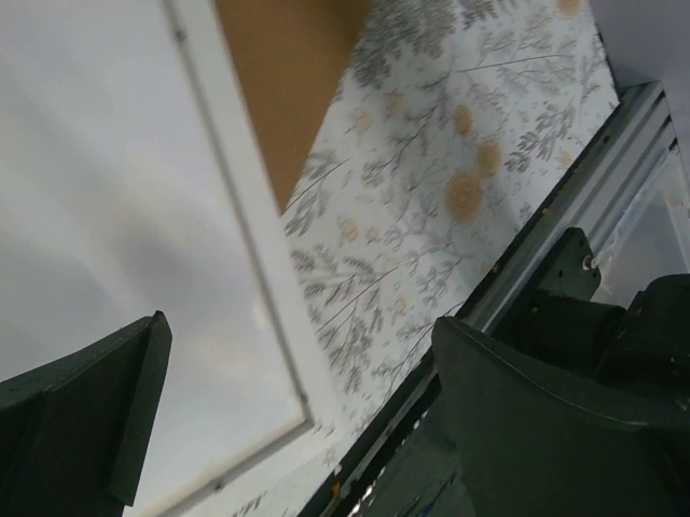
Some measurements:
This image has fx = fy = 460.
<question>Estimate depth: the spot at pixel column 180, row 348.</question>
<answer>Around 23.5 cm</answer>
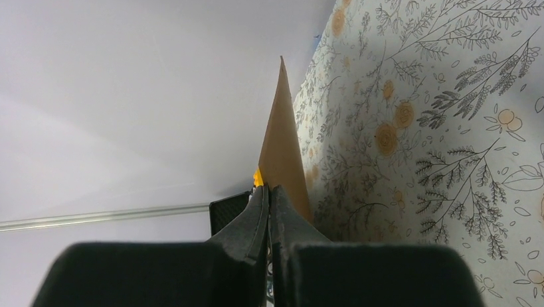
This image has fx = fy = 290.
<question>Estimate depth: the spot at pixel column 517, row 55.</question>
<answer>Around 18.7 cm</answer>
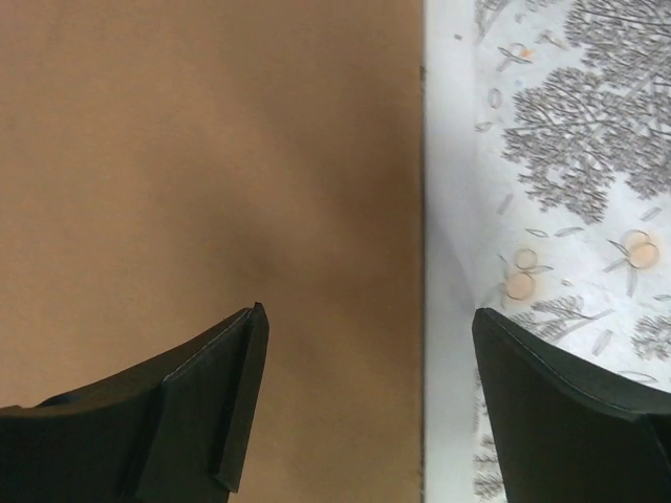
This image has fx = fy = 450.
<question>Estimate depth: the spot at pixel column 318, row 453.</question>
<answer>Around 16.2 cm</answer>
